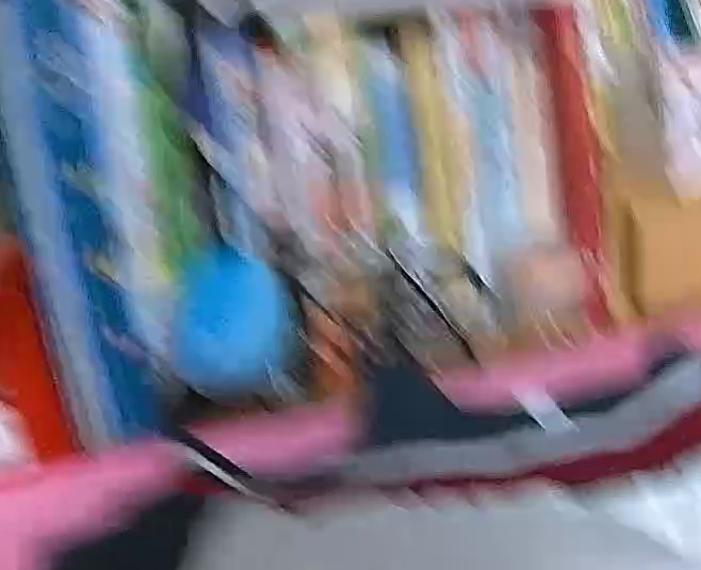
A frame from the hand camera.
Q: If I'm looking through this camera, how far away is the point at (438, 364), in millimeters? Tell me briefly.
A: Looking through the camera, the point at (438, 364) is about 483 mm away.
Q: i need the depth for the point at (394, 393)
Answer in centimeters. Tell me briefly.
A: From where the picture was taken, the point at (394, 393) is about 35.4 cm away.
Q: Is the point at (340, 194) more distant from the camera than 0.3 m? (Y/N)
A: Y
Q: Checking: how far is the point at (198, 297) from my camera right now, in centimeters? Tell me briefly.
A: Seen from the camera, the point at (198, 297) lies at a depth of 42.4 cm.
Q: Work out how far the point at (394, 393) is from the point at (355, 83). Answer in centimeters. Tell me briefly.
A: The straight-line distance between the point at (394, 393) and the point at (355, 83) is 21.4 cm.
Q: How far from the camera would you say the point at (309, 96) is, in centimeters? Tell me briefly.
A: The z-distance from the camera to the point at (309, 96) is 46.9 cm.
